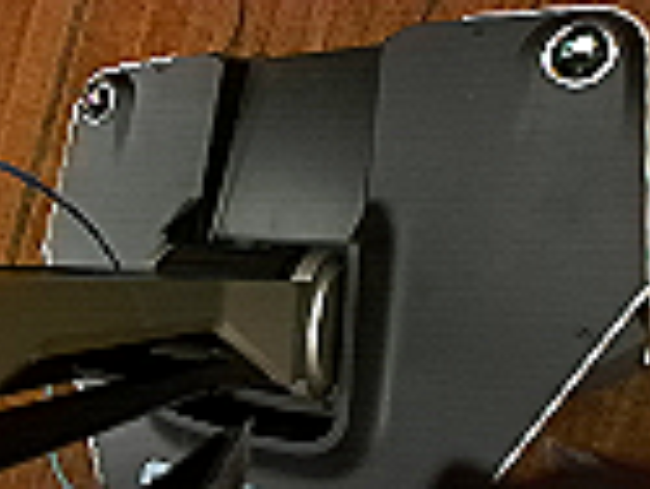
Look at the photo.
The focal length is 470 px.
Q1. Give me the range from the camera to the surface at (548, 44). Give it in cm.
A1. 40.7

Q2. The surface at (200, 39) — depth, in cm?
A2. 87.9

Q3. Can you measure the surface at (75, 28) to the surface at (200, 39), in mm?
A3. 343

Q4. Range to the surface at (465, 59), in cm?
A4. 43.7

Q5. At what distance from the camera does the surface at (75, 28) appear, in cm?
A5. 101.4

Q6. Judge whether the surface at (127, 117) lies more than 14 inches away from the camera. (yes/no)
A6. Yes

